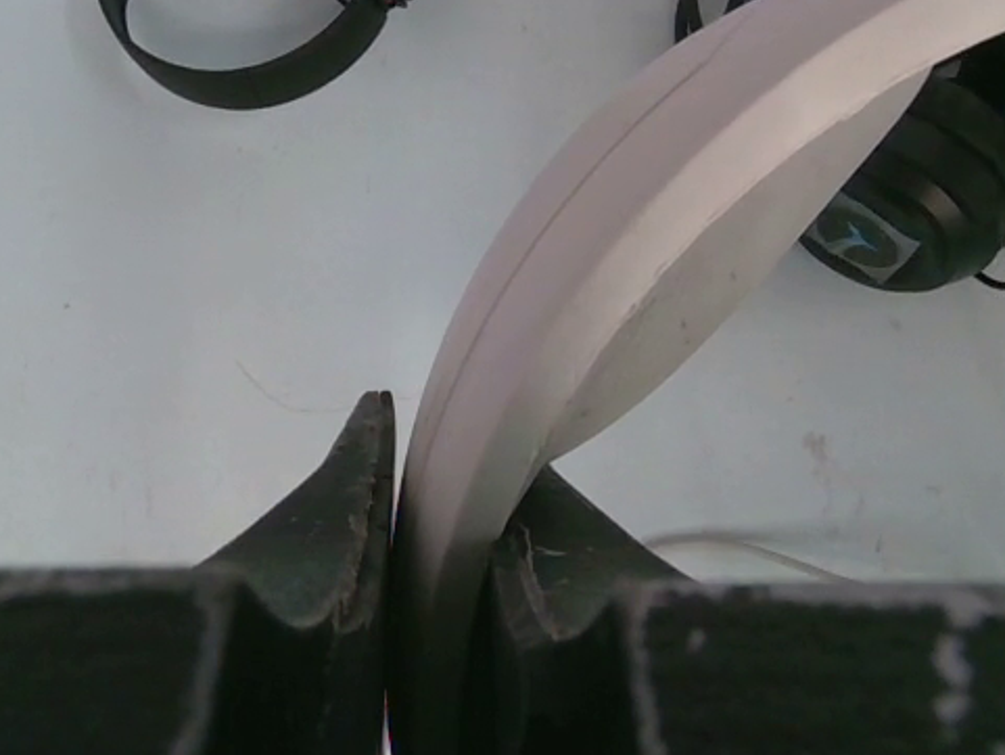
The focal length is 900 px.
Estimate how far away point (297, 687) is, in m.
0.047
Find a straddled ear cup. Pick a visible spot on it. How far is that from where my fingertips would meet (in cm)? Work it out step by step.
Where the fingertips would meet: at (443, 414), depth ≈ 14.9 cm
Straddled ear cup: at (909, 231), depth ≈ 35.7 cm
Forward = object depth - fingertip depth = 35.7 - 14.9 = 20.8 cm
Right of the fingertips ≈ 18.3 cm
Down from the fingertips ≈ -4.8 cm
Total distance = sqrt(forward^2 + right^2 + down^2) = sqrt(20.8^2 + 18.3^2 + (-4.8)^2) = 28.1 cm
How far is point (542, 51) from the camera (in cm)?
46.3
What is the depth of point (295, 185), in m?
0.453
